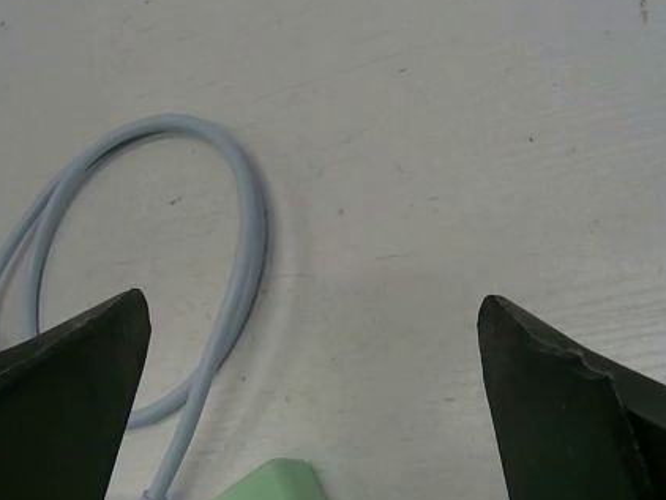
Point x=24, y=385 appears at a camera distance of 9.3 cm.
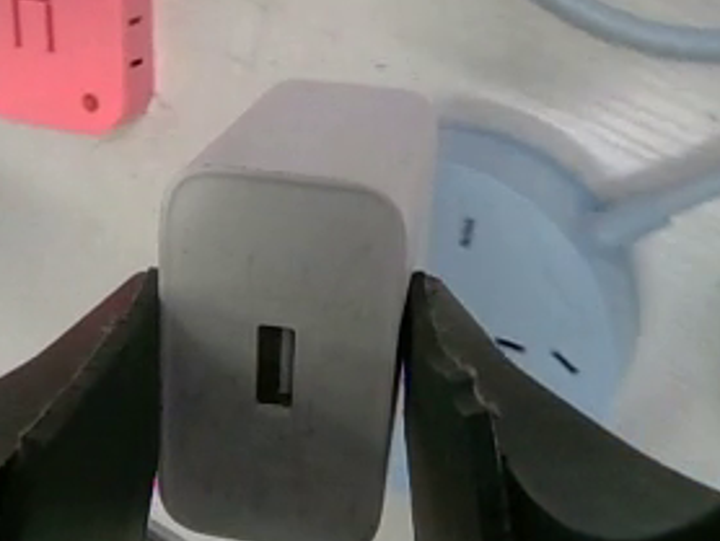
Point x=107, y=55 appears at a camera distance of 29.1 cm.
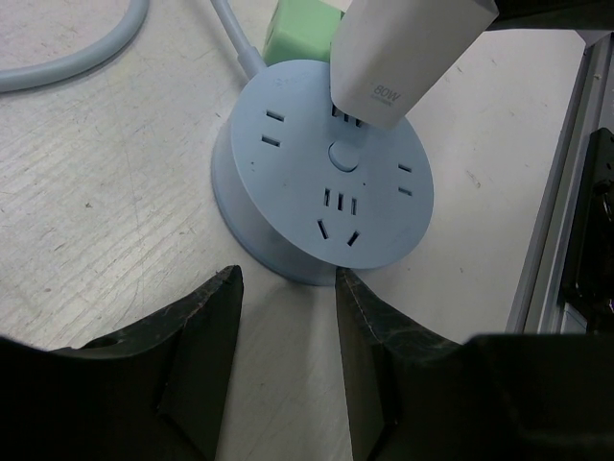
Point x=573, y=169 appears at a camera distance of 30.9 cm.
